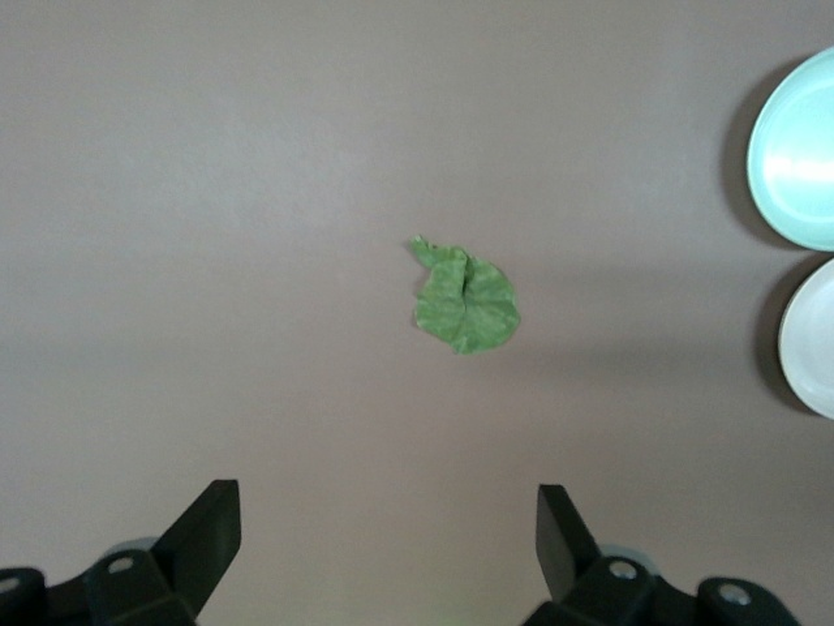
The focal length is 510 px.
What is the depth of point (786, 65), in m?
0.51
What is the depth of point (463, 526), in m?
0.62
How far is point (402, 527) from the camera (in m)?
0.62
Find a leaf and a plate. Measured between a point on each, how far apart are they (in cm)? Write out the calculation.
Leaf: pixel (464, 307), depth ≈ 55.5 cm
Plate: pixel (791, 140), depth ≈ 51.6 cm
Offset in the image plane ≈ 37.6 cm
Depth offset = 55.5 - 51.6 = 3.9 cm
Total distance = sqrt(offset in the image plane^2 + depth offset^2) = sqrt(37.6^2 + 3.9^2) = 37.8 cm
